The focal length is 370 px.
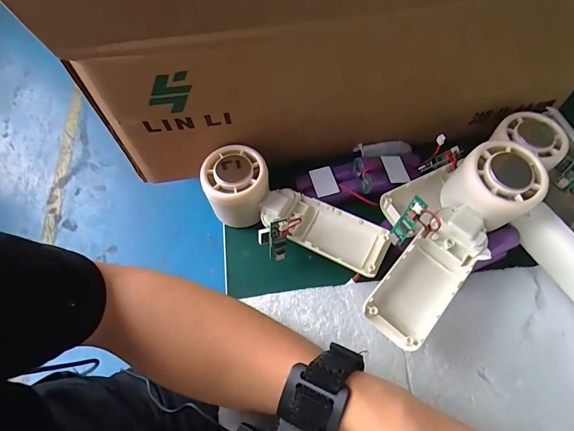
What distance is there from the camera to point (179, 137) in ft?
0.999

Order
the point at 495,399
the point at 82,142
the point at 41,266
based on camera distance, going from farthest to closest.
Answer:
1. the point at 82,142
2. the point at 495,399
3. the point at 41,266

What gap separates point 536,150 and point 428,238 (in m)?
0.132

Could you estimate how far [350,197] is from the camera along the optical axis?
1.104 ft

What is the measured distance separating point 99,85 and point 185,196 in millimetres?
924

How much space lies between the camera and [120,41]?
0.710 feet

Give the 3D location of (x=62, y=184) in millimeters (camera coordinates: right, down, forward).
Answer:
(-765, -107, 1245)

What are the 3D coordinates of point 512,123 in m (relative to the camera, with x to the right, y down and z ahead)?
(0.196, -0.080, 0.318)

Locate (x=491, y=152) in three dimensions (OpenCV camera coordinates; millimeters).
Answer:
(147, -46, 263)

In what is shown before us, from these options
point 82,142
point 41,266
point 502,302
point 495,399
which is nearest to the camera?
point 41,266

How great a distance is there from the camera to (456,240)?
26.3cm

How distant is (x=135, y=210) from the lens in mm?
1224

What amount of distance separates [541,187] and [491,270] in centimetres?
8.1

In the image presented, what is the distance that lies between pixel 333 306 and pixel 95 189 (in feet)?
3.733

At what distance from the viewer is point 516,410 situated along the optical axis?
252 millimetres

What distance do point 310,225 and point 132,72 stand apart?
17.7 cm

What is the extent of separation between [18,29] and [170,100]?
1.678 meters

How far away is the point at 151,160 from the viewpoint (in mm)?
335

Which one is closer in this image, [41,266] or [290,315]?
[41,266]

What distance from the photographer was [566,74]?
12.63 inches

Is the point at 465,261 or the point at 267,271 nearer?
the point at 465,261

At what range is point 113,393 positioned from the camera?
0.422 meters

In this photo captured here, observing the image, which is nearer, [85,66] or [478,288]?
[85,66]
